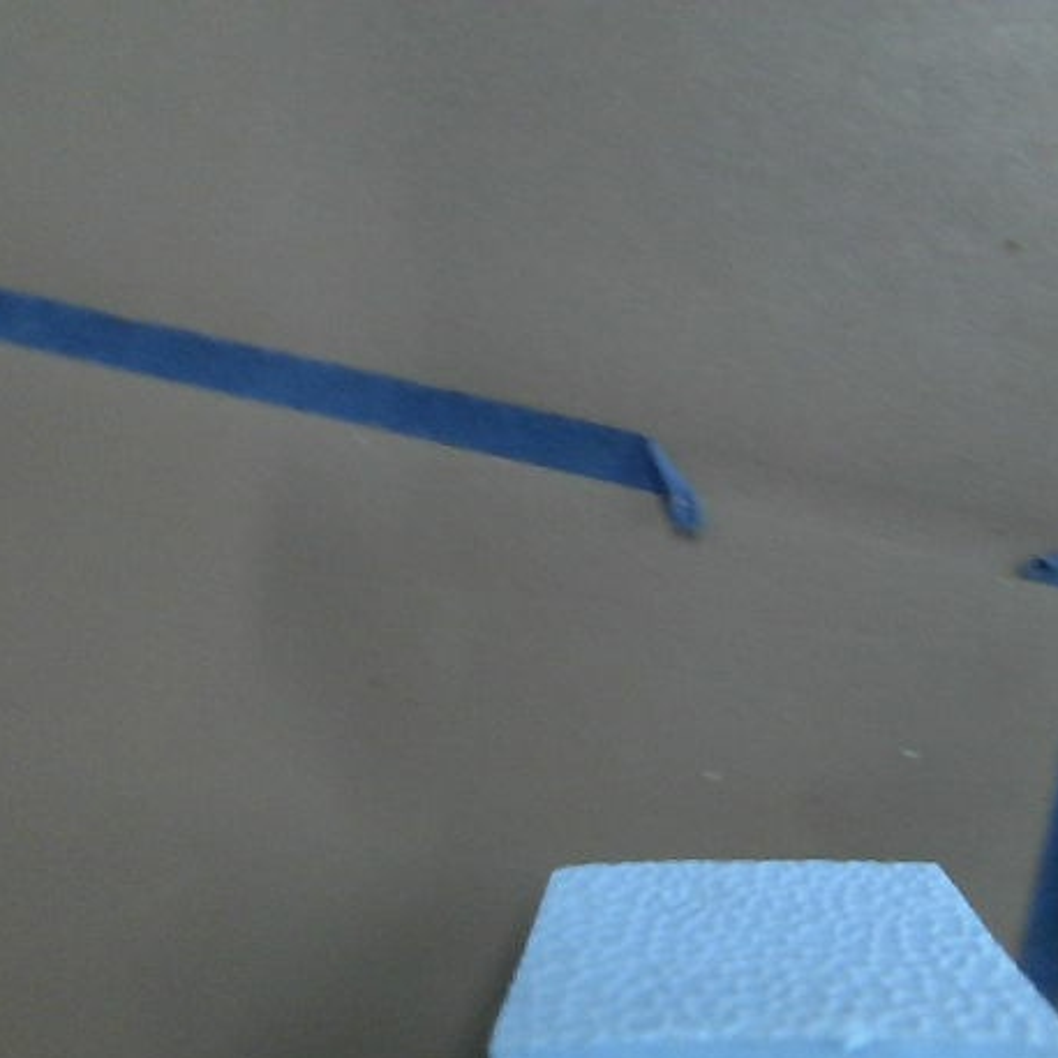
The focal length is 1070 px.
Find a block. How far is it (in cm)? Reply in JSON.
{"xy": [675, 982], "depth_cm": 11.3}
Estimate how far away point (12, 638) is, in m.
0.198
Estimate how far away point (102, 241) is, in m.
0.196
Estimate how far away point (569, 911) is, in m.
0.133
